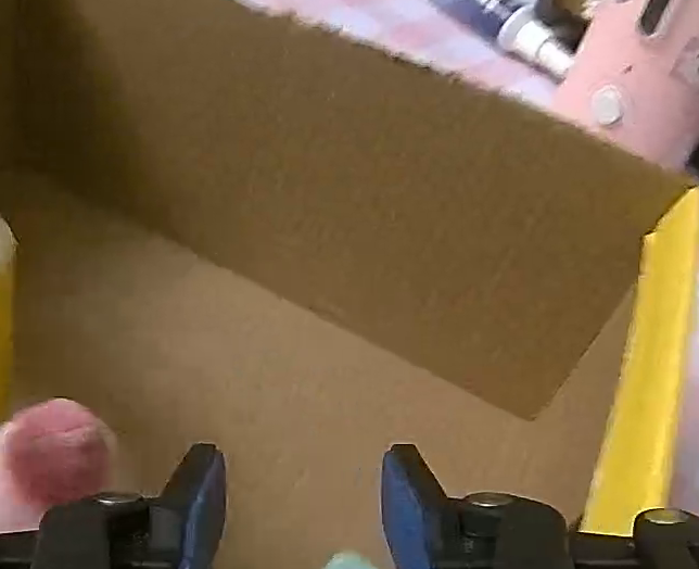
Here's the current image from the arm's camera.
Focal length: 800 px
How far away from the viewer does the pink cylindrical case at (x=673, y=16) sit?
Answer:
Somewhere near 35.8 cm.
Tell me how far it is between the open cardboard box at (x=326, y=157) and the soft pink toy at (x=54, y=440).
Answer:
Roughly 13.6 cm.
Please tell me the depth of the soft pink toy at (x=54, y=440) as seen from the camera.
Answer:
Depth: 15.0 cm.
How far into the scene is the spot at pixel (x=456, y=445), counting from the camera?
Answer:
Estimated at 27.9 cm.
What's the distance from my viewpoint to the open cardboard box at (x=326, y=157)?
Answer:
It's about 25.5 cm away.
